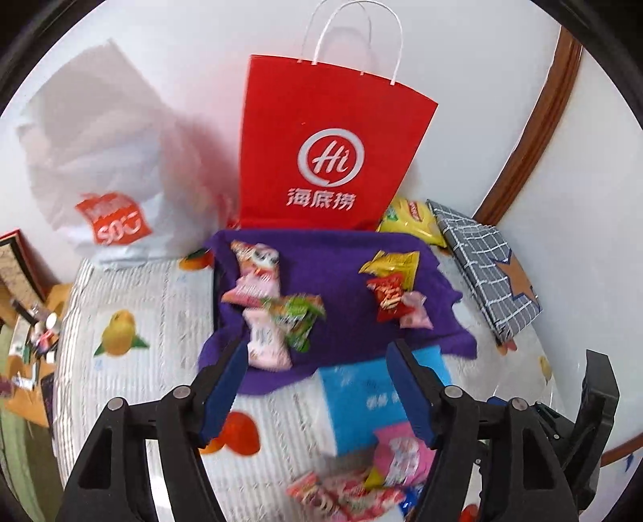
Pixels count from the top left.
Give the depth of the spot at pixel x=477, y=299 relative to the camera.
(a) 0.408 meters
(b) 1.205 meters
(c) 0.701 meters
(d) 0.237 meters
a

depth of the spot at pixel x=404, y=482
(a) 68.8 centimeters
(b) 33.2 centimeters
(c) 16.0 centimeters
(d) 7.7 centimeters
c

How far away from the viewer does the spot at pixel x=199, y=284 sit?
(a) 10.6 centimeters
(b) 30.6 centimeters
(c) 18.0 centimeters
b

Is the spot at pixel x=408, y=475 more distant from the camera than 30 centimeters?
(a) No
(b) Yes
a

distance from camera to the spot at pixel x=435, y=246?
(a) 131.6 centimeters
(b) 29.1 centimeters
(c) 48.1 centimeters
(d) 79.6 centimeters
c

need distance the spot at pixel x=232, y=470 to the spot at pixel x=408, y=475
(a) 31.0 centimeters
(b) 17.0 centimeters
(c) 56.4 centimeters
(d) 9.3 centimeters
b

